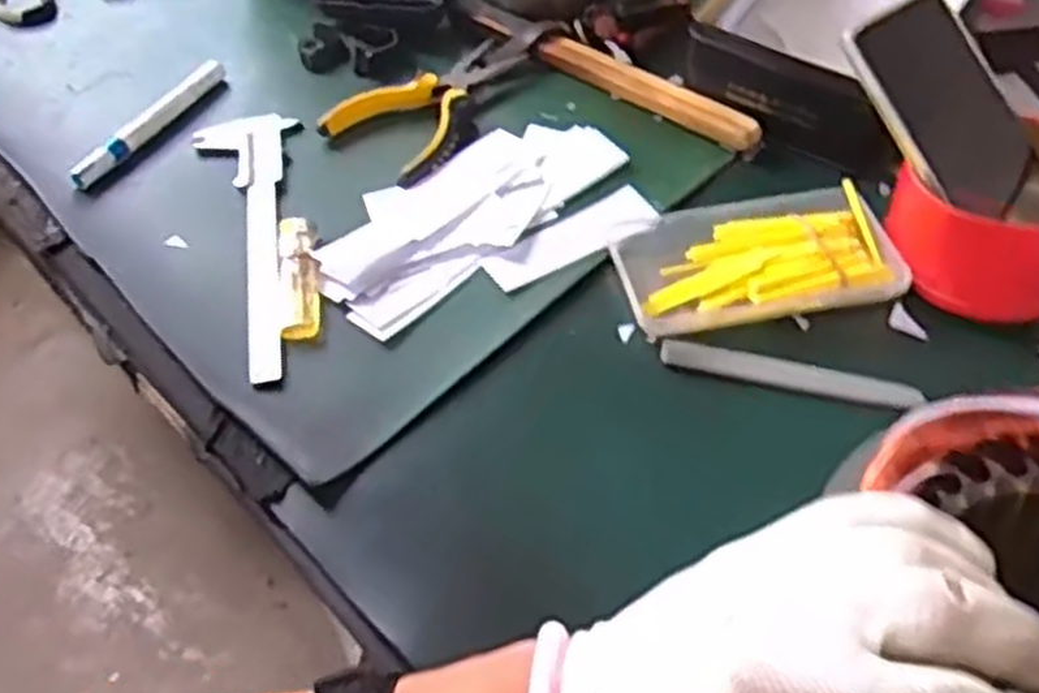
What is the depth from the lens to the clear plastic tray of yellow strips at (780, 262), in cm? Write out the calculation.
Edges: (624, 289), (888, 237)
True size parallel to the image plane: about 15.4 cm
Size in pixels = sqrt((888 - 624)^2 + (289 - 237)^2) = 269 px
Focal length: about 990 px
Distance = focal length * true size / size in pixels = 990 * 15.4 / 269 = 56.7 cm
